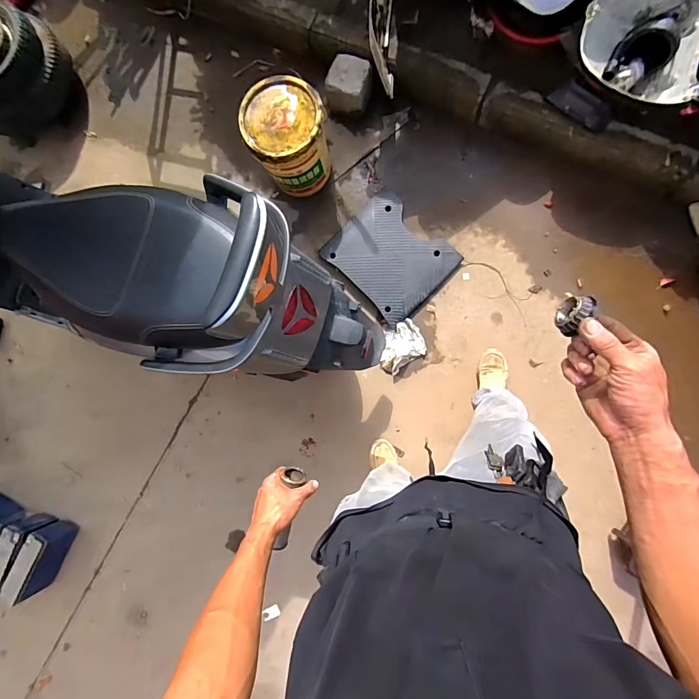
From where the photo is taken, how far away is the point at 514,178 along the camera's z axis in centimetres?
150.1

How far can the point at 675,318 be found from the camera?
138.0 centimetres

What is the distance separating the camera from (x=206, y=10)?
1.649m

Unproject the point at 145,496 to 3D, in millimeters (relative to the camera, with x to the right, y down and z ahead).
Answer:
(-924, 667, 1654)

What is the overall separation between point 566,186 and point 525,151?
218mm

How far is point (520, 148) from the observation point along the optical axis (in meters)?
1.479

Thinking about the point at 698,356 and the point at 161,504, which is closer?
the point at 698,356

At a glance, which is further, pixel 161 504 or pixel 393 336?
pixel 161 504

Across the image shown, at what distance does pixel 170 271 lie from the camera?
765mm

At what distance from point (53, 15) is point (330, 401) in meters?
2.353

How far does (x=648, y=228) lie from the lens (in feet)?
4.602

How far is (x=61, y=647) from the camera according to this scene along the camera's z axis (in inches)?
70.50

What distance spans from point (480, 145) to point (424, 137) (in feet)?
0.765

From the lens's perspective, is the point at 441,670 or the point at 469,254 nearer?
the point at 441,670

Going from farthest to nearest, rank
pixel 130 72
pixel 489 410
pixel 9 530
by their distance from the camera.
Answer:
1. pixel 130 72
2. pixel 9 530
3. pixel 489 410

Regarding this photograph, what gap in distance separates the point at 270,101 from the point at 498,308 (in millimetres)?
1136

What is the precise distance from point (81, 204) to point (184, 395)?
924 mm

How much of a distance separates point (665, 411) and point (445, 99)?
153.0cm

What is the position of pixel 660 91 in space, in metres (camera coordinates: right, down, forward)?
(1.061, -0.879, 1.247)

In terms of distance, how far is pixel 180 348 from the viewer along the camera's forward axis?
81.6cm

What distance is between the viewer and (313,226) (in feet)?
5.139

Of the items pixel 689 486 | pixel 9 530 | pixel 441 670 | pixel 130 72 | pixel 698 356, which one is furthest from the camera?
pixel 130 72

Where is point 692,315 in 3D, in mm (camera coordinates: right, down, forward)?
(1274, -125, 1356)
